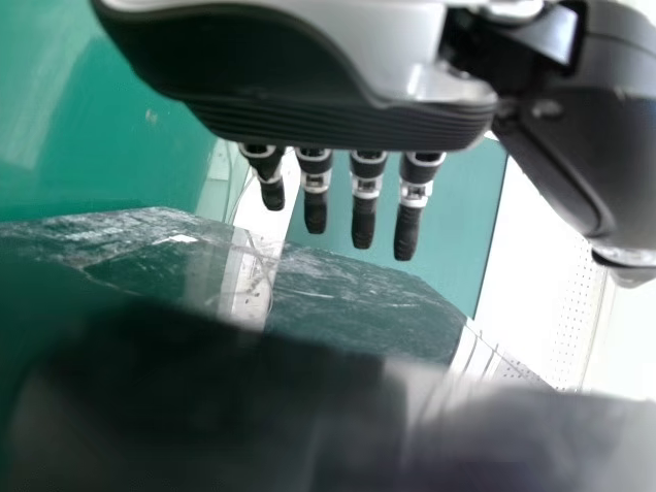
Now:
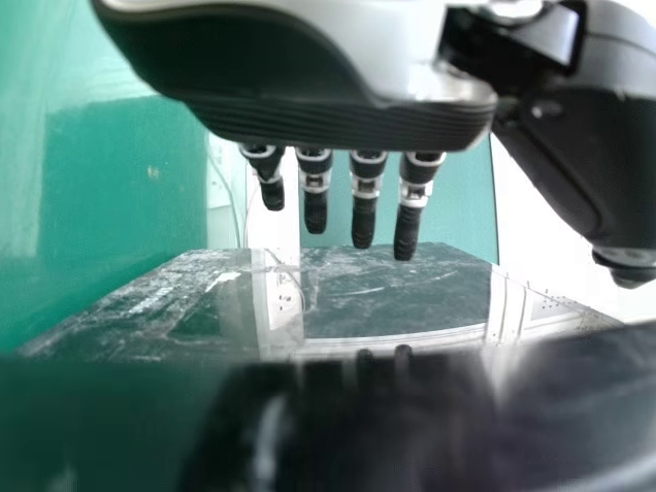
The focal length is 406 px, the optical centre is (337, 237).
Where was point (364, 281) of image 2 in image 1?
[317, 285]
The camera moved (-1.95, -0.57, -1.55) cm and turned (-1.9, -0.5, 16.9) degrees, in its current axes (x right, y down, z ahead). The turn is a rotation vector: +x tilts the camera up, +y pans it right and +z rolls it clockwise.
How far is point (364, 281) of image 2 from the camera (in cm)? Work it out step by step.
Match in image 1: (317, 285)
Lens distortion: small
Without the rotation = (317, 285) rotated by (1.9, 0.5, -16.9) degrees = (333, 275)
Disparity in x = 333 - 364 = -31 px
Pixels from centre = 333 - 337 = -4 px
Depth = (focal length * move right - pixels from centre * move ahead) / disparity = (406 * (-1.95) - (-4) * (-1.55)) / (-31) = (-791.7 - 6.2) / (-31) = -797.9 / (-31) = 25.7 cm
